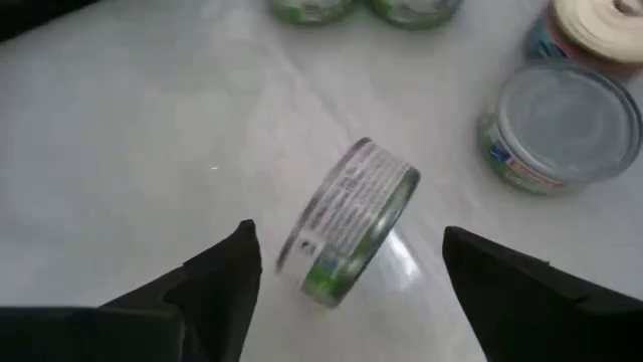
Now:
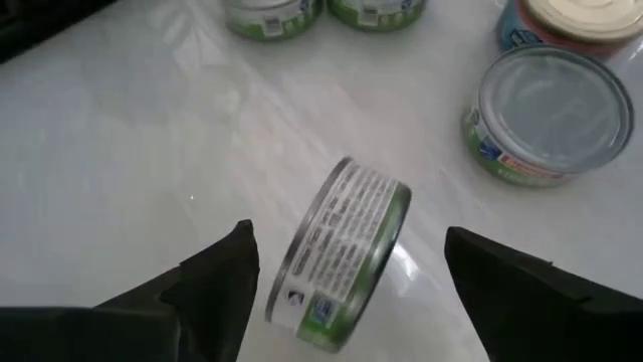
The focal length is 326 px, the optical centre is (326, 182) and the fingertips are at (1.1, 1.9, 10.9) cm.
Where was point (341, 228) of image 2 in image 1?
[355, 193]
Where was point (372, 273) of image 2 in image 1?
[374, 240]
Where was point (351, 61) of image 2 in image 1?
[379, 54]
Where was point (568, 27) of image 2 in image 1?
[592, 45]
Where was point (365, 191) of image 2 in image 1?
[380, 166]
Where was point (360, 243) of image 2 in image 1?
[368, 211]
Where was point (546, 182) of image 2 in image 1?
[550, 190]
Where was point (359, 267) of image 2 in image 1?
[363, 233]
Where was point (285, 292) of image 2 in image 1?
[299, 242]
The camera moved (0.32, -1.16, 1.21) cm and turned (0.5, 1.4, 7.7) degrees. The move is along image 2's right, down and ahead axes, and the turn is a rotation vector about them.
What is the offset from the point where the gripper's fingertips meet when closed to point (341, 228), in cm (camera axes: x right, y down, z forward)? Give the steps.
Match in image 1: (355, 193)
Lens distortion: small
Corrected for the turn = (355, 193) rotated by (-0.5, -1.4, -7.7) degrees = (348, 192)
Disparity in y = 192 − 228 = -36 px
Pixels from centre = 192 − 182 = 10 px
Depth = (focal length × move down − pixels from centre × move ahead) / disparity = (326 × (-1.16) − 10 × 1.21) / (-36) = (-378.16 − 12.1) / (-36) = -390.26 / (-36) = 10.8 cm
Right of the camera = (x − centre x) × depth / focal length = (341 − 326) × 10.8 / 326 = 0.5 cm
Down from the camera = (y − centre y) × depth / focal length = (228 − 182) × 10.8 / 326 = 1.5 cm
Offset = (right, down, depth) − fingertips = (0.5, 1.5, 10.8) − (1.1, 1.9, 10.9) = (-0.6, -0.4, -0.1) cm
Would closing now pinch that exact spot? yes
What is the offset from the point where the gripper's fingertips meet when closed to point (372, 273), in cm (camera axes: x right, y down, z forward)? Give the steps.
Match in image 1: (374, 240)
Lens distortion: small
Corrected for the turn = (374, 240) rotated by (-0.5, -1.4, -7.7) degrees = (373, 236)
Disparity in y = 236 − 273 = -37 px
Pixels from centre = 236 − 182 = 54 px
Depth = (focal length × move down − pixels from centre × move ahead) / disparity = (326 × (-1.16) − 54 × 1.21) / (-37) = (-378.16 − 65.34) / (-37) = -443.5 / (-37) = 12.0 cm
Right of the camera = (x − centre x) × depth / focal length = (372 − 326) × 12.0 / 326 = 1.7 cm
Down from the camera = (y − centre y) × depth / focal length = (273 − 182) × 12.0 / 326 = 3.3 cm
Offset = (right, down, depth) − fingertips = (1.7, 3.3, 12.0) − (1.1, 1.9, 10.9) = (0.6, 1.4, 1.1) cm
Would closing now pinch that exact spot? maybe
